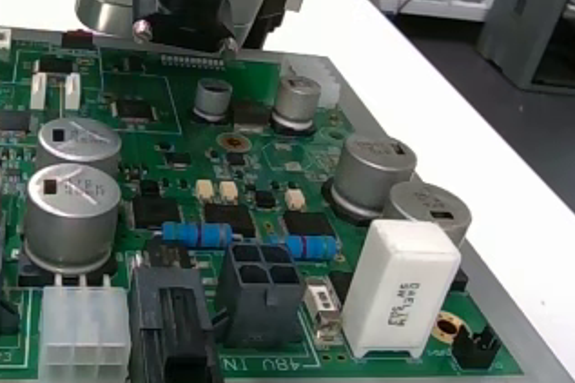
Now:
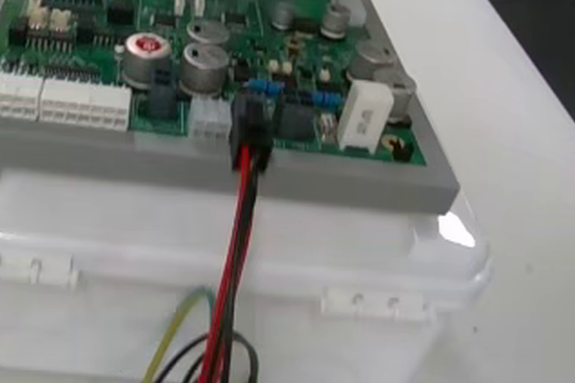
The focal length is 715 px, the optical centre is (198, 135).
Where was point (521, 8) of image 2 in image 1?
hidden
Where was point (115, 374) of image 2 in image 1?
out of view
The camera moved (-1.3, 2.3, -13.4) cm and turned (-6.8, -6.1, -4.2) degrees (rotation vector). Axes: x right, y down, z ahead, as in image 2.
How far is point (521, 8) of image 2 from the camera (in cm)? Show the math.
Match in image 1: hidden, so can't triangulate
Depth ≈ 255.3 cm
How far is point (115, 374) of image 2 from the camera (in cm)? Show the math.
Match in image 1: out of view, so can't triangulate
Depth ≈ 33.3 cm
